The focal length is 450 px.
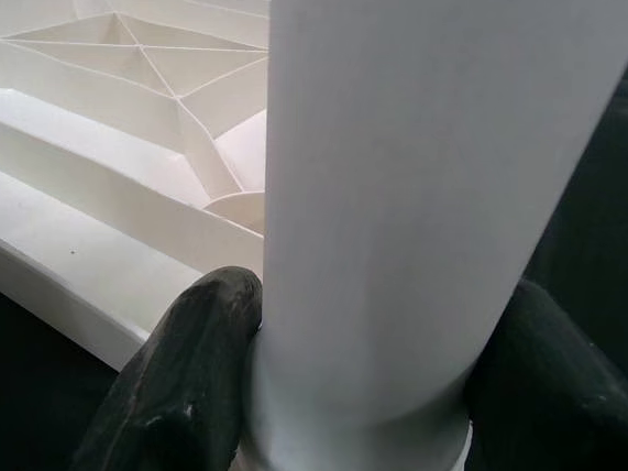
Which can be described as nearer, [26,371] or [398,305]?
[398,305]

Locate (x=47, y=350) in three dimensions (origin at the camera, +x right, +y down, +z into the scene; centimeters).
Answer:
(-9.1, 3.9, 15.0)

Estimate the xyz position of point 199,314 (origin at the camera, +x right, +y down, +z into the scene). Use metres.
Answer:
(-0.018, 0.012, 0.068)

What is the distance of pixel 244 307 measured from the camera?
75 millimetres

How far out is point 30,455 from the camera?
12.7cm

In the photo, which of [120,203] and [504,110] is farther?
[120,203]

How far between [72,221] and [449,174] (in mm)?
196

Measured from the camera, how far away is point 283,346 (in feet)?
0.216

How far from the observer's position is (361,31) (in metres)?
0.047

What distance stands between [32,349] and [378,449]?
0.135 meters

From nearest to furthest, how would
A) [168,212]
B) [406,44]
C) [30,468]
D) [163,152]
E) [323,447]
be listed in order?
1. [406,44]
2. [323,447]
3. [30,468]
4. [168,212]
5. [163,152]

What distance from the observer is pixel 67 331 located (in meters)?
0.150

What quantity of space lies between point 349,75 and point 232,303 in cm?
4.1

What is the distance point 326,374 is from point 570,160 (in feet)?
0.138

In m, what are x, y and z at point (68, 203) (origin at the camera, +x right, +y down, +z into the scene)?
(-0.117, -0.015, 0.208)

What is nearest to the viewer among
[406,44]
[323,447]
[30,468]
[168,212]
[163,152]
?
[406,44]

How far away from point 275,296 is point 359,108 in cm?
3.0

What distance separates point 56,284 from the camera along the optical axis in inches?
5.28

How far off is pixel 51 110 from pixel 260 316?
0.853ft

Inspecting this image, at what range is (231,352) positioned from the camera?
0.221 feet

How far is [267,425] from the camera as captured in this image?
0.072 meters

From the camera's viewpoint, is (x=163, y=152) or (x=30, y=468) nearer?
(x=30, y=468)

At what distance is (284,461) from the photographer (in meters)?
0.072
